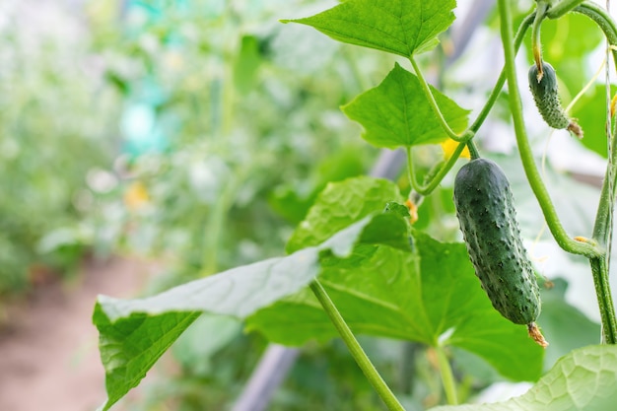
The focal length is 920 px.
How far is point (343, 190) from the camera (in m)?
0.58
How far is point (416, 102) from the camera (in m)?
0.48
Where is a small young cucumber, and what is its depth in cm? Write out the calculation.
Location: (496, 241)
Endpoints: (470, 163), (539, 342)
Apparent span = √((539 - 470)² + (342 - 163)²) = 192 px
True span ≈ 9.3 cm
Distance = focal length · true span / apparent span = 920 · 9.3 / 192 = 44.6 cm
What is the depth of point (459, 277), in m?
0.58
